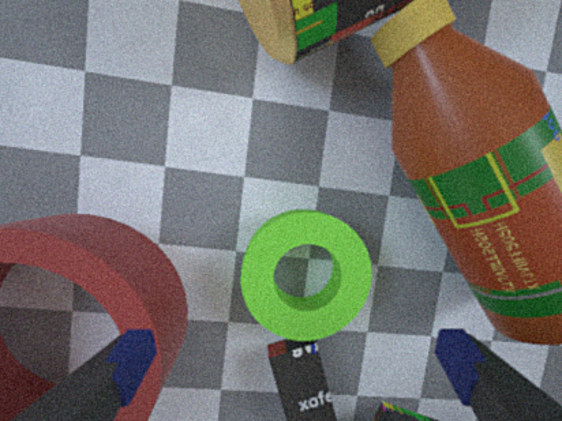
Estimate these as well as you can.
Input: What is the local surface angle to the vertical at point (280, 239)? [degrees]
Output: 90 degrees
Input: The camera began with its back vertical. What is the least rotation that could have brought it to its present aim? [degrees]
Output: 84 degrees
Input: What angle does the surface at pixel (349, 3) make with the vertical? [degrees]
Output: 28 degrees
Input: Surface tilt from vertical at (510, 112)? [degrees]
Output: 89 degrees
